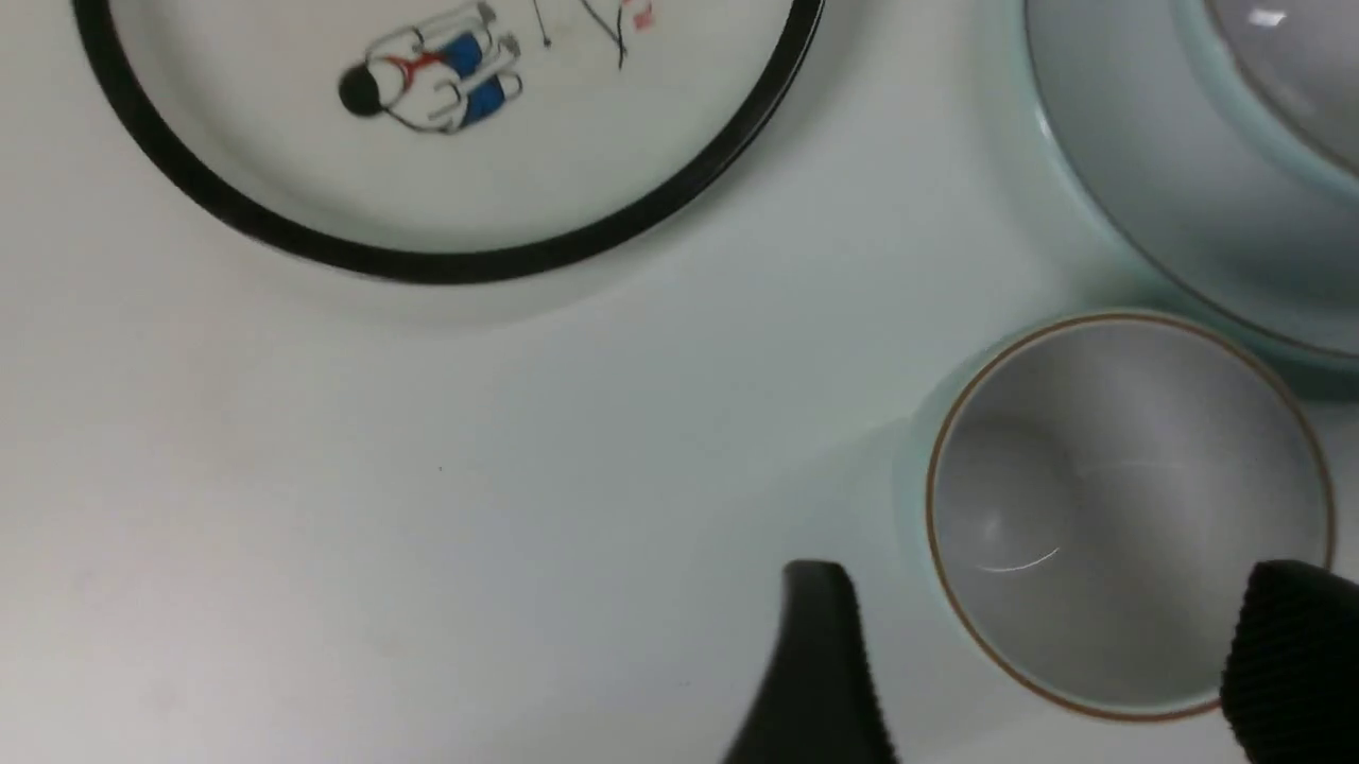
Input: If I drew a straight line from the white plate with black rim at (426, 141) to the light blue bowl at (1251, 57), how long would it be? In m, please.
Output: 0.214
